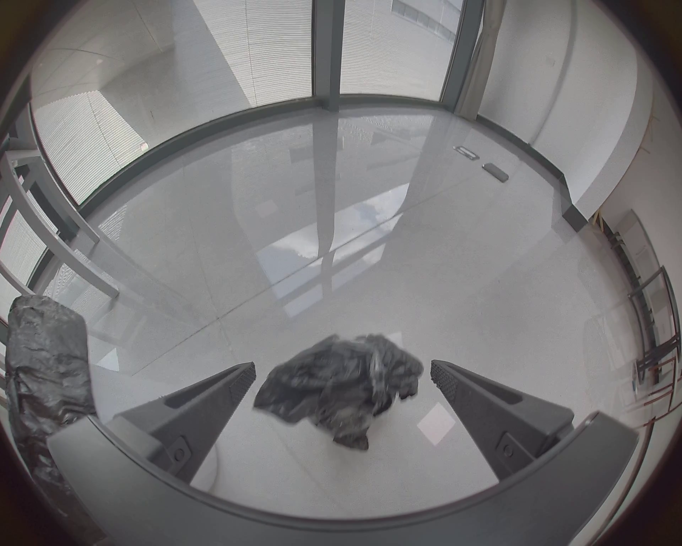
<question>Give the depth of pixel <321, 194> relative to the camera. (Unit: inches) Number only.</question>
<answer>16.4</answer>
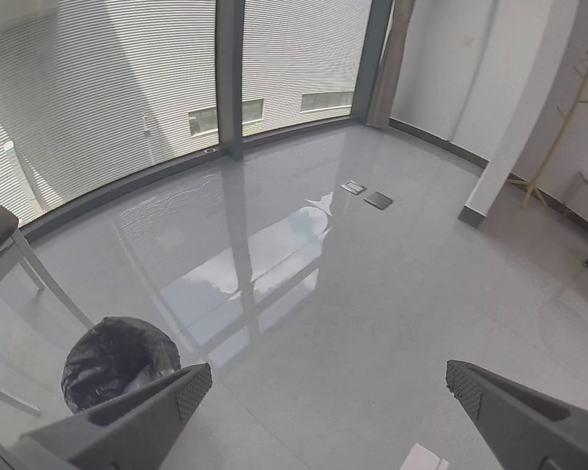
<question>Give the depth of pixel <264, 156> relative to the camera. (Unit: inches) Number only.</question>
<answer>62.6</answer>
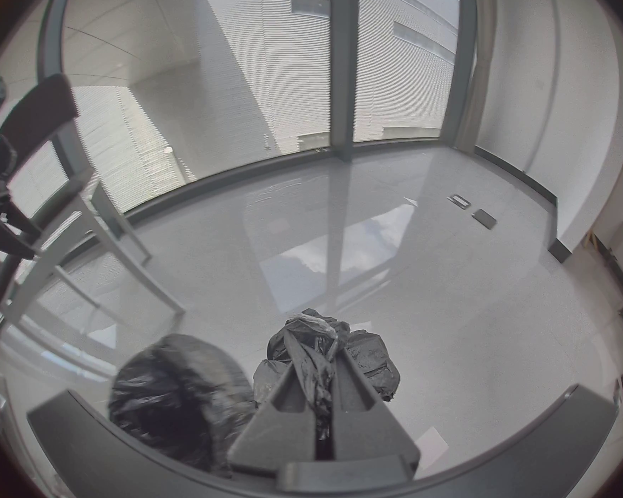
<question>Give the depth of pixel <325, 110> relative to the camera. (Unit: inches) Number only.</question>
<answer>39.6</answer>
